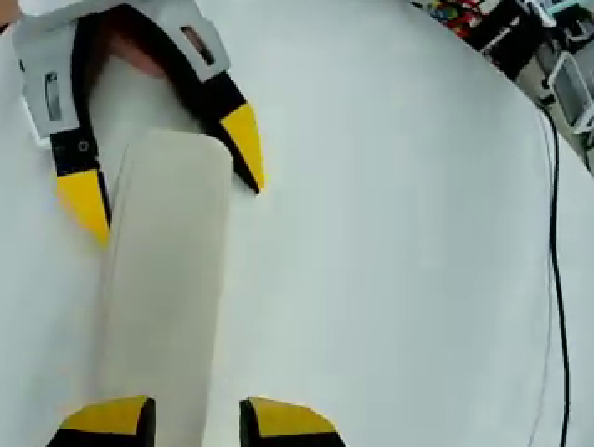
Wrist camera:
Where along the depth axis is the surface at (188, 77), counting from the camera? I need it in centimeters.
It's roughly 17.6 centimetres from the lens.

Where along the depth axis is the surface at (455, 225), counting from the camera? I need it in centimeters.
It's roughly 26.8 centimetres from the lens.

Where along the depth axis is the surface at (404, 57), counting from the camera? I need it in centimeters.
It's roughly 29.7 centimetres from the lens.

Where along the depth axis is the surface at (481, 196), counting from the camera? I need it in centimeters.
It's roughly 29.2 centimetres from the lens.

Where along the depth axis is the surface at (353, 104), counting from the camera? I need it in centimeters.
It's roughly 25.4 centimetres from the lens.

